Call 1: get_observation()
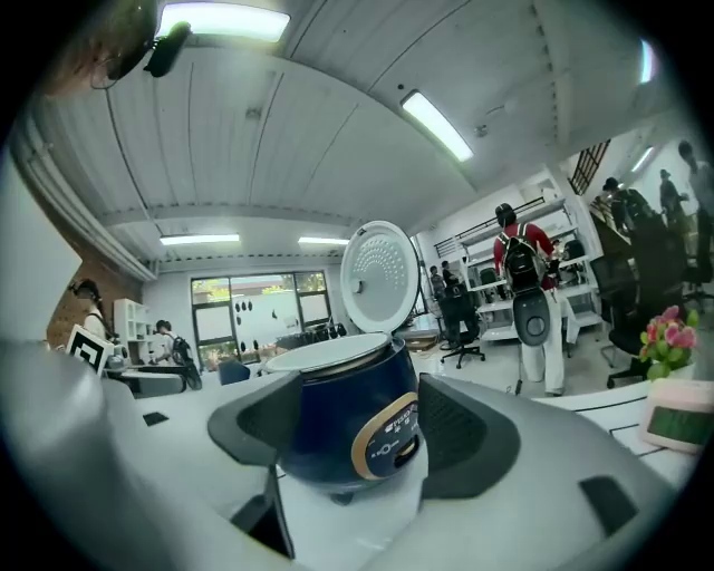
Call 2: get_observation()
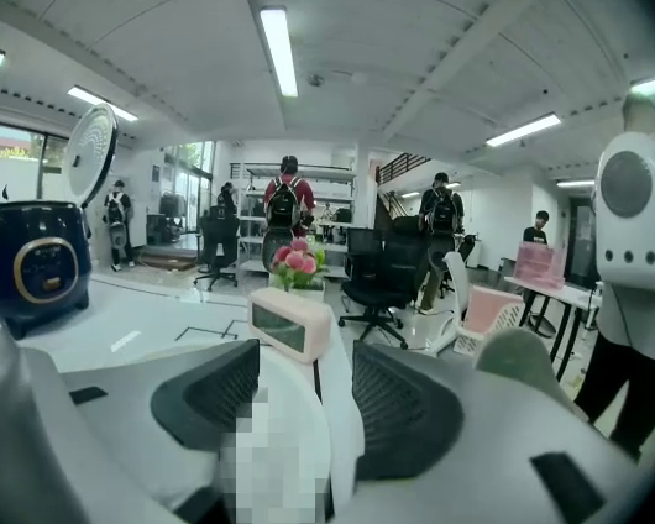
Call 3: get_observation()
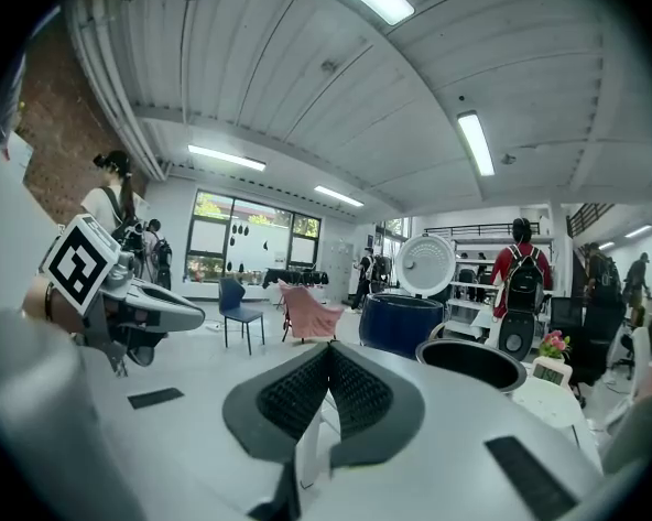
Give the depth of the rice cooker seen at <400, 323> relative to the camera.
About 0.44 meters
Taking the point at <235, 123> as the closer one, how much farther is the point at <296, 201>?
About 2.55 meters
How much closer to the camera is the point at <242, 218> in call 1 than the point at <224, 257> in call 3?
1.59 meters
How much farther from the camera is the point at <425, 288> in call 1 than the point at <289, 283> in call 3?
3.44 meters
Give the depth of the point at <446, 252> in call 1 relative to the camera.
About 6.42 meters
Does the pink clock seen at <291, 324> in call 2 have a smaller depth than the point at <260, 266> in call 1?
Yes
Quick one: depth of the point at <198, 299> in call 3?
About 3.22 meters
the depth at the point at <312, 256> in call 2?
About 0.34 meters
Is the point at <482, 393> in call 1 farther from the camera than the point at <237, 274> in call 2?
No
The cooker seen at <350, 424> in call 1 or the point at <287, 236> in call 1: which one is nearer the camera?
The cooker seen at <350, 424> in call 1
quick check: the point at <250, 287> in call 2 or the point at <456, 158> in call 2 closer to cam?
The point at <250, 287> in call 2
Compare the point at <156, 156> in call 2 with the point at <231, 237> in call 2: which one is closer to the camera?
The point at <231, 237> in call 2
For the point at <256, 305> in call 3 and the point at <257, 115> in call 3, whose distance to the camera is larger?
The point at <256, 305> in call 3
